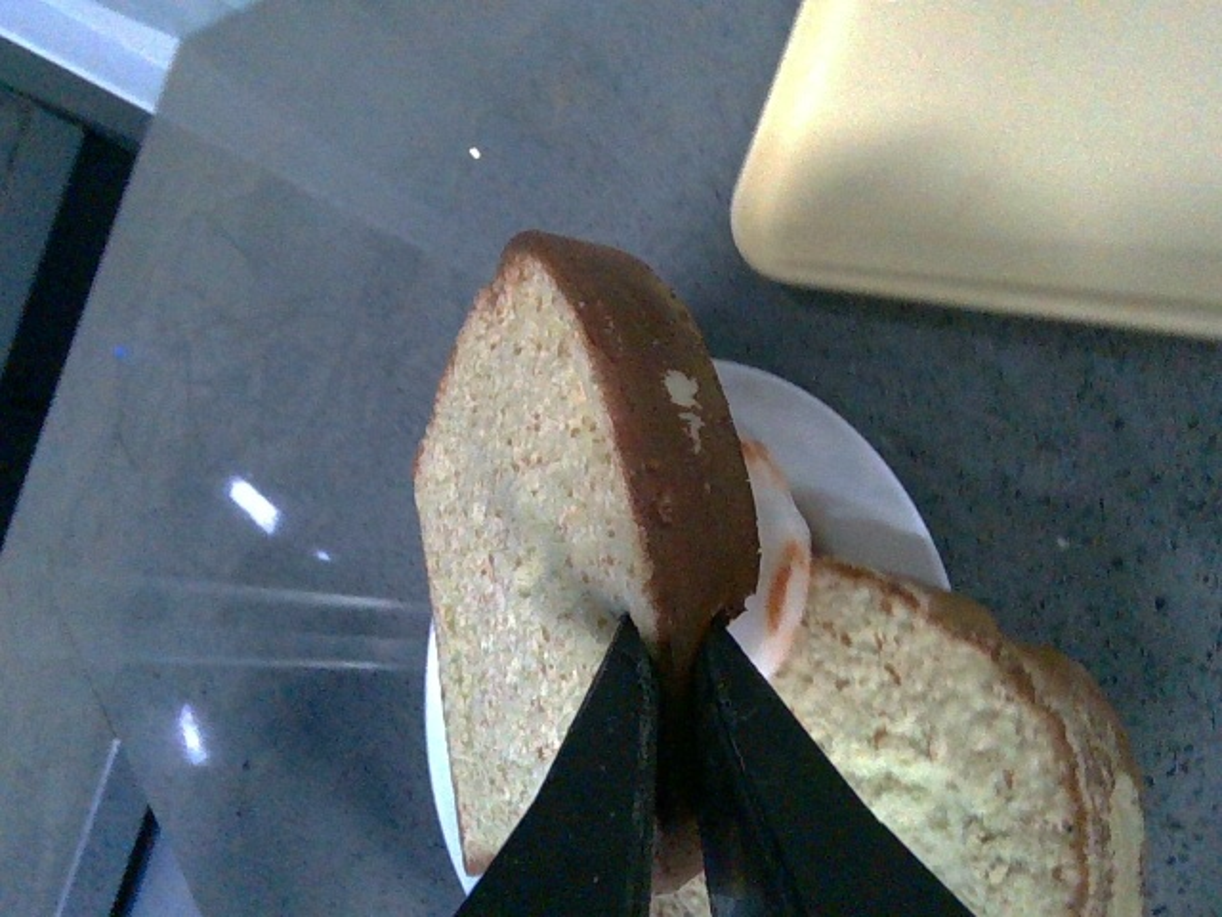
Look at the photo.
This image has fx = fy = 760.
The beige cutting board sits 19.7 cm from the camera.
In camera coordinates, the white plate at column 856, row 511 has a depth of 20.0 cm.
